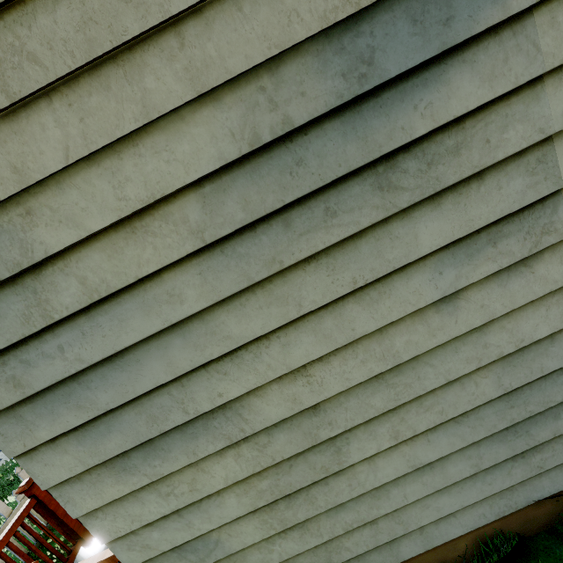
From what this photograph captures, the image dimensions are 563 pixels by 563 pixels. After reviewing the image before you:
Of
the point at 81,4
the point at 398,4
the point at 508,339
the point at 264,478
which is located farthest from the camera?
the point at 264,478

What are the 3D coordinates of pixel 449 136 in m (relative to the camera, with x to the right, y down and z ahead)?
(0.72, -0.62, 1.21)

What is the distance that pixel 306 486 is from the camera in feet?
5.54

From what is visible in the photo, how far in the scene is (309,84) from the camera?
1099 mm

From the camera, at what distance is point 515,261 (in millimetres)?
1390

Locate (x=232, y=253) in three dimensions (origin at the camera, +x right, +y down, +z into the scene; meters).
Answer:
(-0.22, -0.12, 1.25)

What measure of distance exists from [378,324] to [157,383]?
1.13 meters

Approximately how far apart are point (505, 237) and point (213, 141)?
4.65 feet

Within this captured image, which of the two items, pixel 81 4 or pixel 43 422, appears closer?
pixel 81 4

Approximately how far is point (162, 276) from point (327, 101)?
100cm

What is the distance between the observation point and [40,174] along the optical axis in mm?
1088

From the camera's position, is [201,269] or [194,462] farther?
[194,462]

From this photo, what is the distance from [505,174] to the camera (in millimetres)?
1276

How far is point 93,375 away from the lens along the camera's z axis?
1.35m

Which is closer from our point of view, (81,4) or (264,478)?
(81,4)

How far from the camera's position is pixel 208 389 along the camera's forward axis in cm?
143

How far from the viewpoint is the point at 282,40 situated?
3.43ft

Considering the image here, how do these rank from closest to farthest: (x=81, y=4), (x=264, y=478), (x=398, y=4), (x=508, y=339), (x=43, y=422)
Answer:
(x=81, y=4), (x=398, y=4), (x=43, y=422), (x=508, y=339), (x=264, y=478)

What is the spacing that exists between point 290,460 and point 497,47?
219 cm

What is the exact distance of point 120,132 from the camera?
1.08 metres

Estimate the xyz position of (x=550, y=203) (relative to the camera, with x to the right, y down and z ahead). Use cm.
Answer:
(128, -37, 134)

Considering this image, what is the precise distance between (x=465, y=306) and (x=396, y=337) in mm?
387

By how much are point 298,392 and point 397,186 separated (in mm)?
1116
